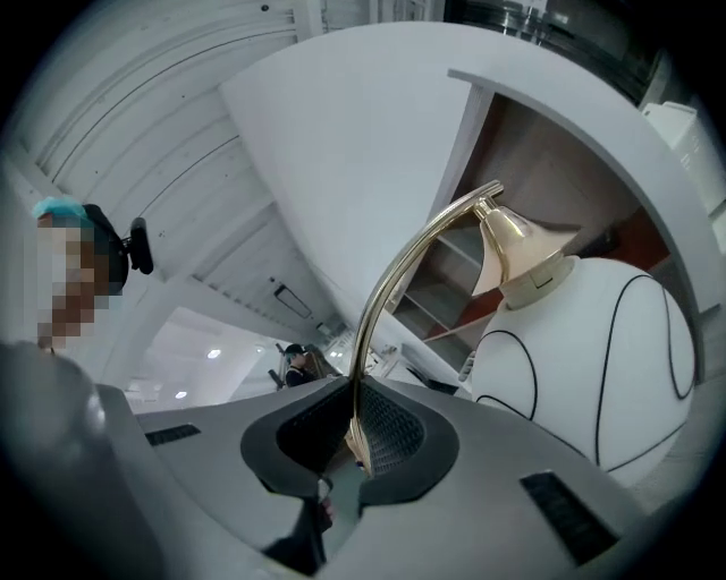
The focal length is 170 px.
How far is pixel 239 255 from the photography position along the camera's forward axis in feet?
5.082

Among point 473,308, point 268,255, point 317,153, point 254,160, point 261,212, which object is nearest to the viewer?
point 473,308

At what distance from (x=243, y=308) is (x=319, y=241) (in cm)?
150.9

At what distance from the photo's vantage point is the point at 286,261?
6.953 feet

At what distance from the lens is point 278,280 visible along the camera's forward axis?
222.6cm

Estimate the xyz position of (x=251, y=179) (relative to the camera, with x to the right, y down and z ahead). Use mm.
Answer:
(-934, -928, 1137)

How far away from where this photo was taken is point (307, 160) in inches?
24.24

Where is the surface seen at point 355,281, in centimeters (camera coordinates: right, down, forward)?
(-5.8, -6.9, 134.2)

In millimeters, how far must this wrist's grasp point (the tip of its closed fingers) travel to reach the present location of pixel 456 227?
330

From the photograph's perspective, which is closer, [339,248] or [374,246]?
[374,246]

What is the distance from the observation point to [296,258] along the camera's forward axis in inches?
87.82

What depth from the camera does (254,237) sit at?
156.2 centimetres

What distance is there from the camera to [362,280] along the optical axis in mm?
1206

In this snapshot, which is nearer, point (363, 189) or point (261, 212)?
point (363, 189)

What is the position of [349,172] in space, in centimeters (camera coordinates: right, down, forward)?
(-4.4, -39.8, 51.3)

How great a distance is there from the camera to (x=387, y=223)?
0.581 metres

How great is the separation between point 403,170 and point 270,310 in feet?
8.852

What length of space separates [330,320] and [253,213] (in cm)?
319.2

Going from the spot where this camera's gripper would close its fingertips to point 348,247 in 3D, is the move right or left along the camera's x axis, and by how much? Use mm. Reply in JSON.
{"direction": "left", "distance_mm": 75}

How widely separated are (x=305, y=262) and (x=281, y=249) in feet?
1.605

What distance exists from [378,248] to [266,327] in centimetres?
246.1

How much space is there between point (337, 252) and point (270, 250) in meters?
1.129

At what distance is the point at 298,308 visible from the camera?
98.58 inches

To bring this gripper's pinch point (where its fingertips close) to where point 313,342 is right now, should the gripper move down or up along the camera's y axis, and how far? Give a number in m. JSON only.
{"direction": "down", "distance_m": 1.265}

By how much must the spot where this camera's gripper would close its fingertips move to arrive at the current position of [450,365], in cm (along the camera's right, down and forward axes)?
(43.1, 31.0, 62.9)

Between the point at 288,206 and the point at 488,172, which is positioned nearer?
the point at 488,172

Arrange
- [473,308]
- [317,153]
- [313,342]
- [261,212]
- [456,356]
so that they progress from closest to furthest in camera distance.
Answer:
[473,308] < [317,153] < [456,356] < [261,212] < [313,342]
